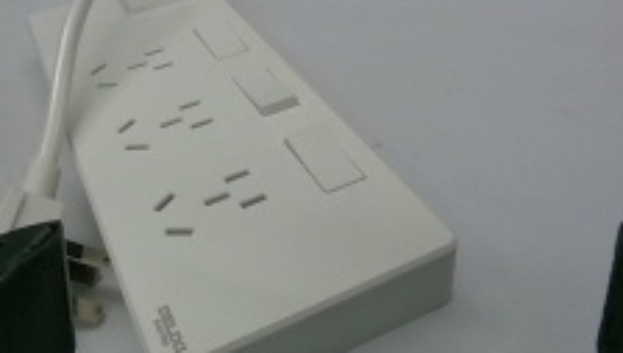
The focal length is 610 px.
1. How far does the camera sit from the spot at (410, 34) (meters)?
0.291 m
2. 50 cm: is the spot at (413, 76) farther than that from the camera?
no
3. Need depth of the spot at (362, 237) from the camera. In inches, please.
6.5 in
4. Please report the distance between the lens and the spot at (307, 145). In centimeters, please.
19.4 cm
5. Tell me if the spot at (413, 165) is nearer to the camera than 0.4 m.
yes
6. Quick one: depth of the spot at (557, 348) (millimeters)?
164 mm
